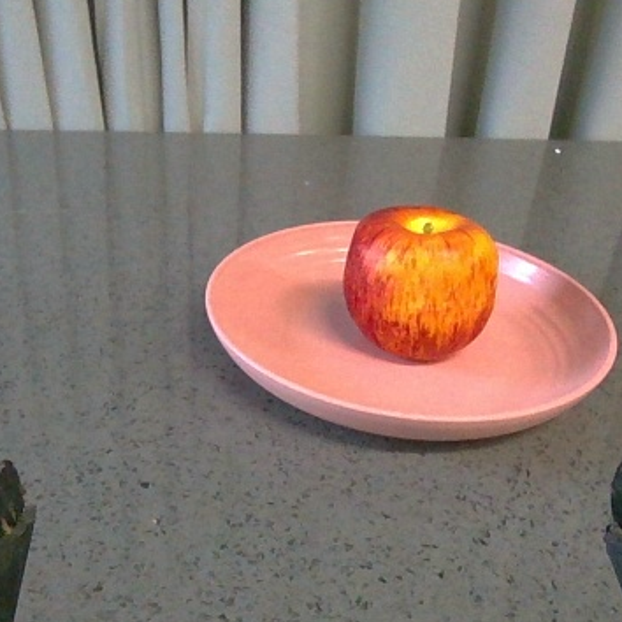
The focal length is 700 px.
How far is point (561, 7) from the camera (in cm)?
65.8
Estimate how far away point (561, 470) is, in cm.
28.0
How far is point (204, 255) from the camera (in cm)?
45.6
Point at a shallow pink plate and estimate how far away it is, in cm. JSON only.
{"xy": [545, 348], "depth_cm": 34.1}
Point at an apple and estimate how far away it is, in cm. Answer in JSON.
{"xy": [424, 264], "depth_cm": 30.3}
